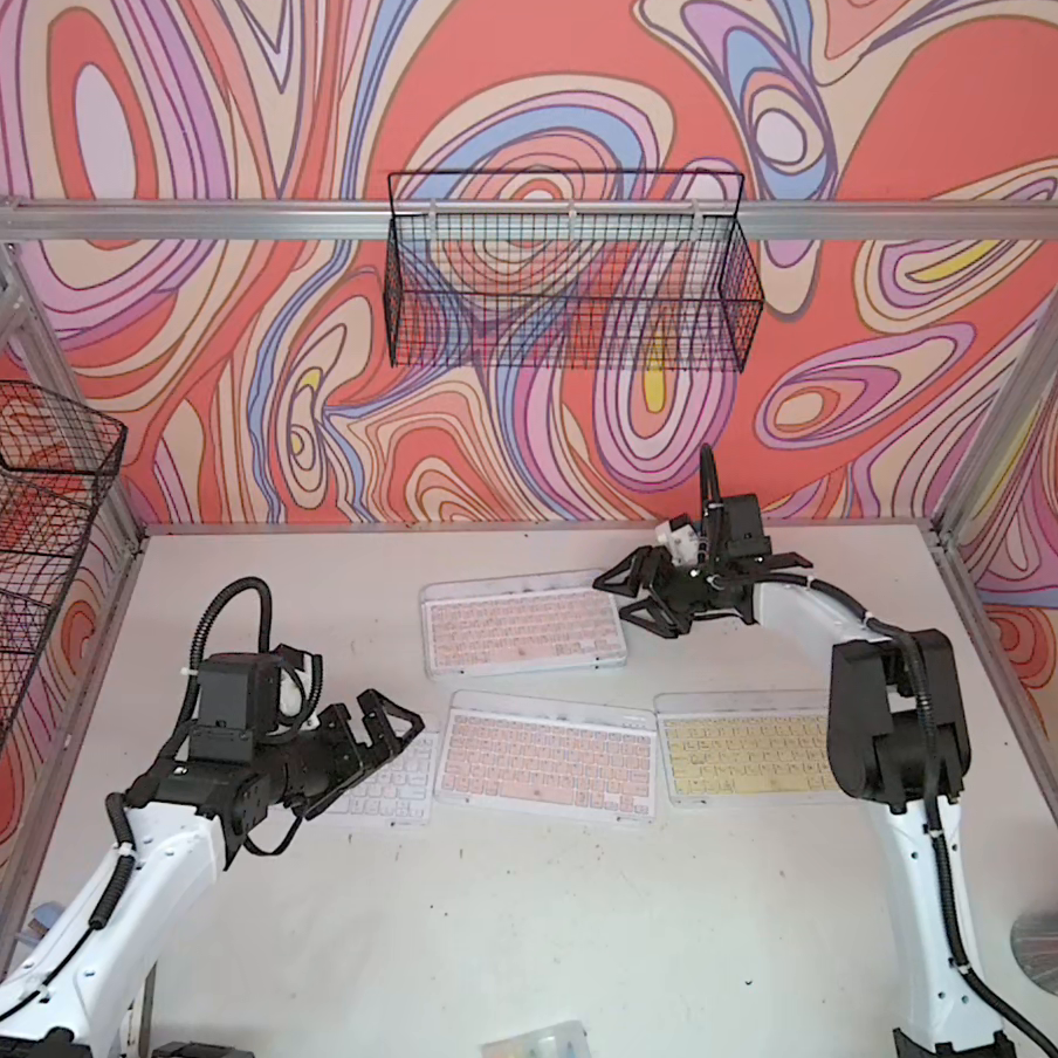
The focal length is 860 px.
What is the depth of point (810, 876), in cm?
91.3
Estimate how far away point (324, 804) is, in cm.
75.8
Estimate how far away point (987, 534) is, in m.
1.190
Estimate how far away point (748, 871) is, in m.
0.910
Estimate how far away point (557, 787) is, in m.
0.966
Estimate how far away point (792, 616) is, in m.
0.803
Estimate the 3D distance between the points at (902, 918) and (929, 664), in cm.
20.3
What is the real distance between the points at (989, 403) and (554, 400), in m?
0.566
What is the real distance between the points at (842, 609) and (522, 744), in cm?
39.9
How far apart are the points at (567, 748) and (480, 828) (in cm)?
13.8
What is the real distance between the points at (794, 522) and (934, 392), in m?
0.250
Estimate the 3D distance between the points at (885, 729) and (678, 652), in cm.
39.2
